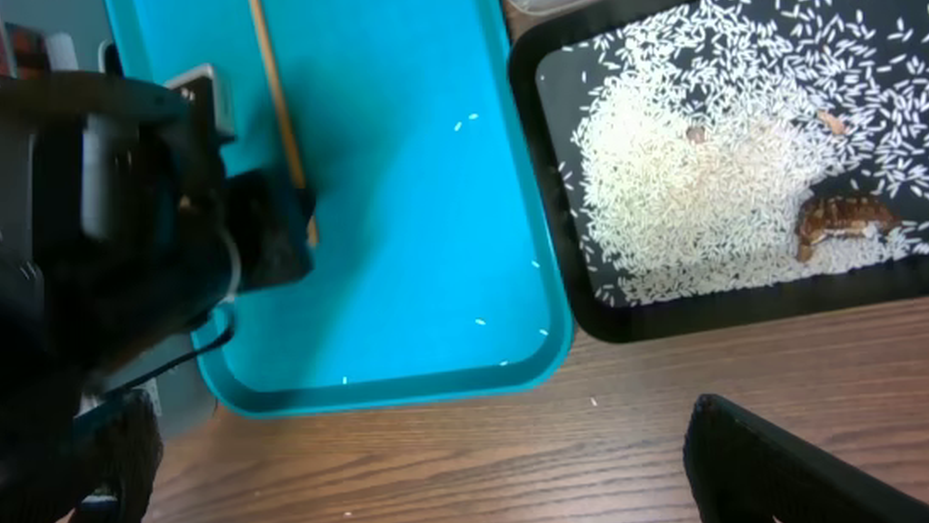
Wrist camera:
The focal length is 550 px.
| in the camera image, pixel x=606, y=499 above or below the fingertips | below |
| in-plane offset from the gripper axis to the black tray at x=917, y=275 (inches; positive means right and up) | (10.0, -2.8) |
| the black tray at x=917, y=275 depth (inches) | 11.0 |
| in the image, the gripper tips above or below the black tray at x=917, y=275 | below |
